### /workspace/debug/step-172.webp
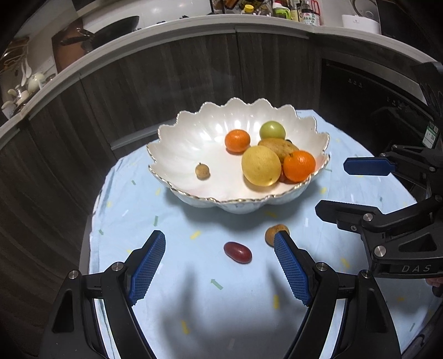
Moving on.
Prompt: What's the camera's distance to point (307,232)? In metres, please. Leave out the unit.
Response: 0.187

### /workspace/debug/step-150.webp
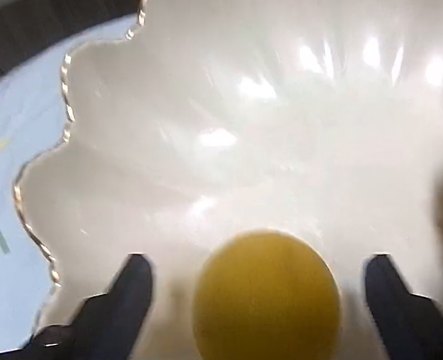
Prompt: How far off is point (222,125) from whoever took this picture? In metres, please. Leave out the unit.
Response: 0.202

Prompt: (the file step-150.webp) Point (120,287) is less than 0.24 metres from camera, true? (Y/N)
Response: Y.

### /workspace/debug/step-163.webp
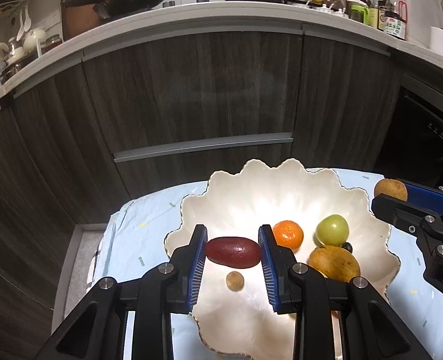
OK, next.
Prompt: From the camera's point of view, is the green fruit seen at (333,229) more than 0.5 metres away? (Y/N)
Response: N.

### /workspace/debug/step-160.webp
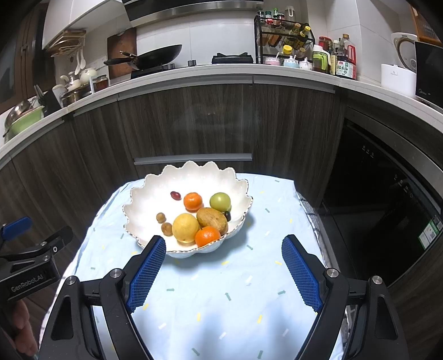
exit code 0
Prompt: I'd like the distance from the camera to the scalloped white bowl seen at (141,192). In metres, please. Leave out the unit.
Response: 0.408

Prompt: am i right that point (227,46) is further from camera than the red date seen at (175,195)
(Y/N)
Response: Y.

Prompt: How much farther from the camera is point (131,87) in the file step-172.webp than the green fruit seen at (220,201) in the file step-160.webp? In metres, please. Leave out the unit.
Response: 0.088

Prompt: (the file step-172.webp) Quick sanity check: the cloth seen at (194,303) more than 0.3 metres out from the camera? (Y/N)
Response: N.

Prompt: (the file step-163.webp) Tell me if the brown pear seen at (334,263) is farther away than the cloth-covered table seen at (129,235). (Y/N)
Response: N.

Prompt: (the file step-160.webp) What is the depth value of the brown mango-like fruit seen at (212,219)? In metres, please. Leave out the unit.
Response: 0.344

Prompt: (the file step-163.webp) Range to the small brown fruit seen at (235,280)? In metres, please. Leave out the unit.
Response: 0.218

